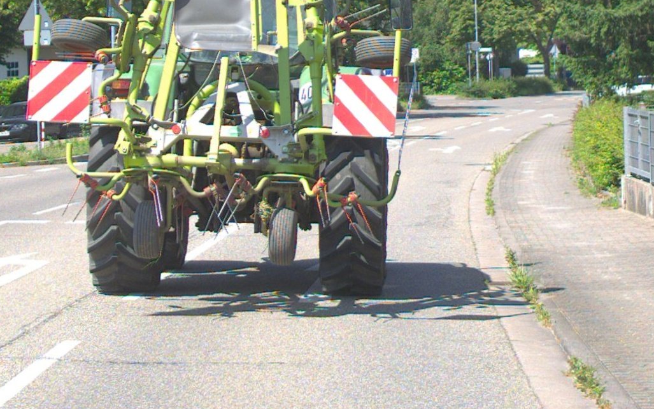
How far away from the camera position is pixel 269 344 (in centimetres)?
1378

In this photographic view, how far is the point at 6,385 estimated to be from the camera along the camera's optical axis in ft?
38.9

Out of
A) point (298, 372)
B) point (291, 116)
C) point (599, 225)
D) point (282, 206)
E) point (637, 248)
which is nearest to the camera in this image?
point (298, 372)

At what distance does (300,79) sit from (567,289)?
12.3 ft

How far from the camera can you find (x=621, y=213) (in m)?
27.5

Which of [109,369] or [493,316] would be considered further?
[493,316]

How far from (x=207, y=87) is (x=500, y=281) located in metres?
3.56

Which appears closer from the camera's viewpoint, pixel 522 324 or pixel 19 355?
pixel 19 355

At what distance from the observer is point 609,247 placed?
72.6 ft

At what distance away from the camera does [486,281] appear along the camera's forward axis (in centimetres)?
1897

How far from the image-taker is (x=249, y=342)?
1408cm

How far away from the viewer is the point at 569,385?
12050 mm

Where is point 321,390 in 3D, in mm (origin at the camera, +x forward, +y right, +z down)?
(11670, -26, 982)

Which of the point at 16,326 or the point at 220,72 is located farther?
the point at 220,72

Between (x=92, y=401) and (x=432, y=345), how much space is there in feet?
10.6

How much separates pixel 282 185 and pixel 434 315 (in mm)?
1775

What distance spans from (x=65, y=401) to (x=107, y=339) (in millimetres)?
2819

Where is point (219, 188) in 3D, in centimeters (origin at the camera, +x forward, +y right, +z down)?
(1683, -83, -12)

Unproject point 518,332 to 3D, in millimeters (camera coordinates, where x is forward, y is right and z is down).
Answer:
(14708, 1286, 851)

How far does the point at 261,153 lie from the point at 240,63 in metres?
1.87

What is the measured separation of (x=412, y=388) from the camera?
11843 millimetres

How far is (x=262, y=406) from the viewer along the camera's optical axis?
1108cm

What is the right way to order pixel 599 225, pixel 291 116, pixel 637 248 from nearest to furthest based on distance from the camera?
pixel 291 116 < pixel 637 248 < pixel 599 225
